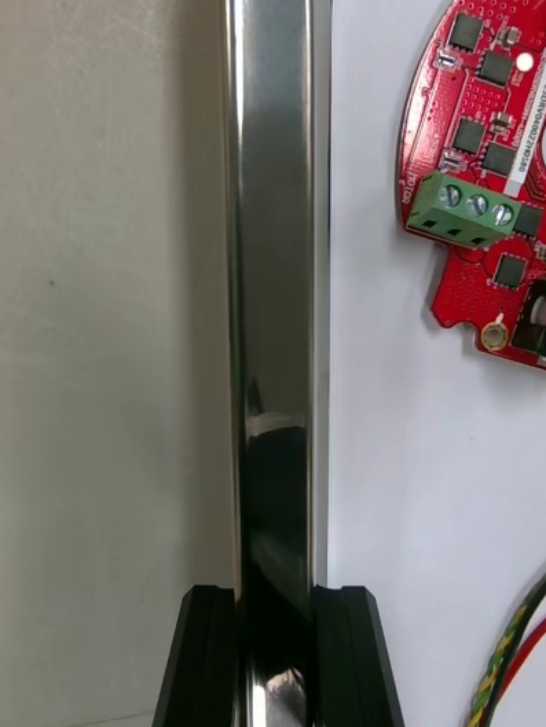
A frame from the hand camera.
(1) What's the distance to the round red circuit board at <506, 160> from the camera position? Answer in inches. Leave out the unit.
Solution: 4.6
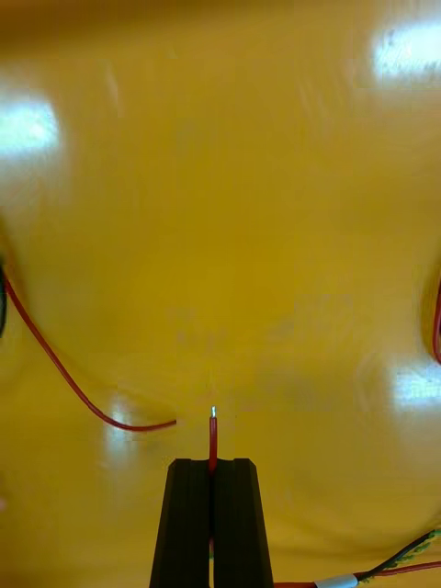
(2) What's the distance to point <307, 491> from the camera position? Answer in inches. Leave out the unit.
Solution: 6.2
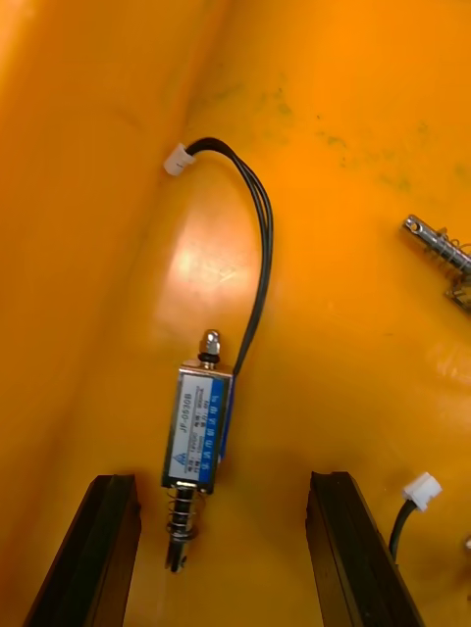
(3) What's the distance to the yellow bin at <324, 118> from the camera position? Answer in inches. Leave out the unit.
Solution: 4.6
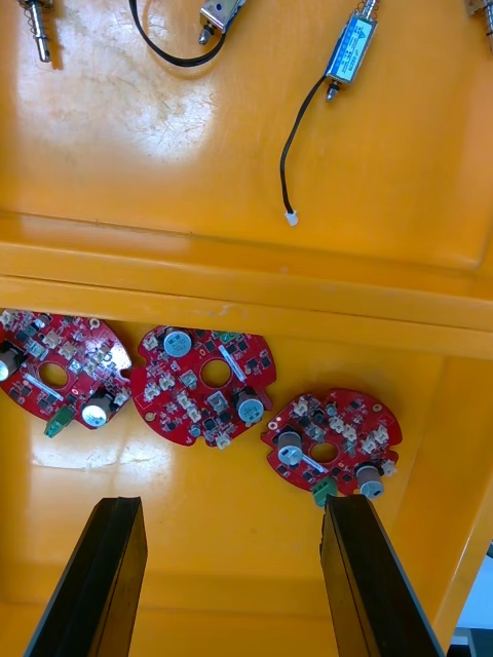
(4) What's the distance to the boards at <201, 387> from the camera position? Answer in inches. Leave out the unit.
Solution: 10.1
